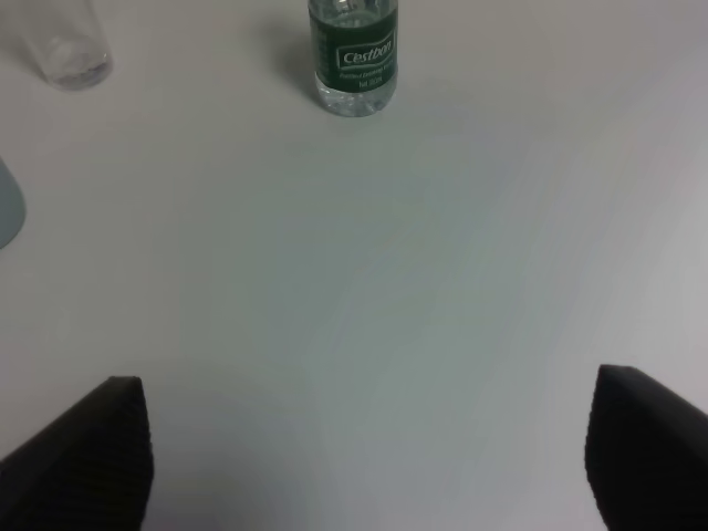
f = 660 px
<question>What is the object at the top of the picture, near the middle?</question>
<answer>It is a clear plastic water bottle with a green label.</answer>
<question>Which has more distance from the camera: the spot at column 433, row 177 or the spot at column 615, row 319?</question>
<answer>the spot at column 433, row 177</answer>
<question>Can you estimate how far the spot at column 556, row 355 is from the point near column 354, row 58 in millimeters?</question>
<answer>231 mm</answer>
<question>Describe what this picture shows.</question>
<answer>A pale, mostly empty tabletop is seen from above, with a green-labelled water bottle at the top, a clear container at the top left, part of a grey-blue object at the left edge, and two dark gripper fingers in the bottom corners.</answer>
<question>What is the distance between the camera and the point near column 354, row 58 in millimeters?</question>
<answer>445 mm</answer>
